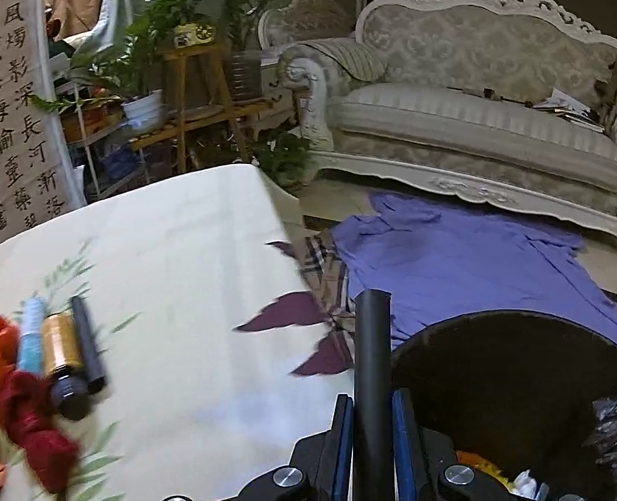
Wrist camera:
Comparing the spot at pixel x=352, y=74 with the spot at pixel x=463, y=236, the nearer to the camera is the spot at pixel x=463, y=236.
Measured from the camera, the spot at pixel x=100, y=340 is 0.20 meters away.
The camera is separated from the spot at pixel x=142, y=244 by 0.28 meters.
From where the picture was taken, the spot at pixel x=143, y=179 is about 1.54 meters away.
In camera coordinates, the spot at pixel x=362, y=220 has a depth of 1.49 meters.
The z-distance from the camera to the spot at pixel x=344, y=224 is 1.47 meters.
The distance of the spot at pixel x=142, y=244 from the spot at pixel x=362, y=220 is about 1.26 meters.
